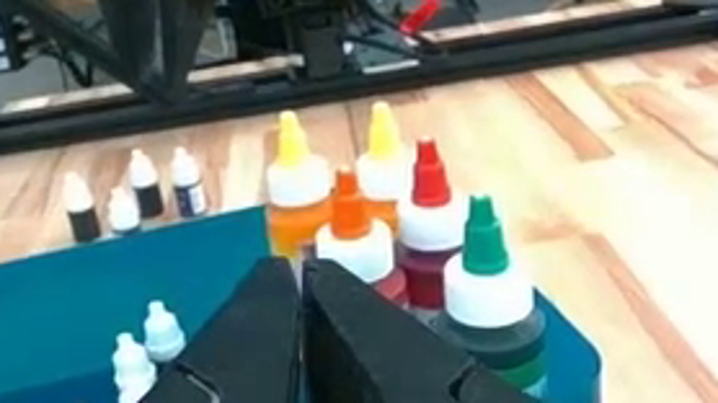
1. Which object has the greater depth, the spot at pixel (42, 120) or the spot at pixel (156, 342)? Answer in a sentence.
Of the spot at pixel (42, 120) and the spot at pixel (156, 342), the one with the larger depth is the spot at pixel (42, 120).
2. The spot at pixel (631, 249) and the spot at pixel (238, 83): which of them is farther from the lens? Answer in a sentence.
From the camera's viewpoint, the farther of the spot at pixel (631, 249) and the spot at pixel (238, 83) is the spot at pixel (238, 83).
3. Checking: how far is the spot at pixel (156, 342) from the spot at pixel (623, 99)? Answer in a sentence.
The distance from the spot at pixel (156, 342) to the spot at pixel (623, 99) is 44.7 cm.
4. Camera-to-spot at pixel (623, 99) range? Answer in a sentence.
From the viewpoint of this photo, the spot at pixel (623, 99) is 67.8 cm away.
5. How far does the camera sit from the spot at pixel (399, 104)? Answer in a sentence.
From the look of it, the spot at pixel (399, 104) is 74.3 cm from the camera.
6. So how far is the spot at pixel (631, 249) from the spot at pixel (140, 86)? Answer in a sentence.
The distance of the spot at pixel (631, 249) from the spot at pixel (140, 86) is about 27.9 cm.
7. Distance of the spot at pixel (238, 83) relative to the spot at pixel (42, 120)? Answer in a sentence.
Measured point to point, the spot at pixel (42, 120) and the spot at pixel (238, 83) are 19.7 cm apart.
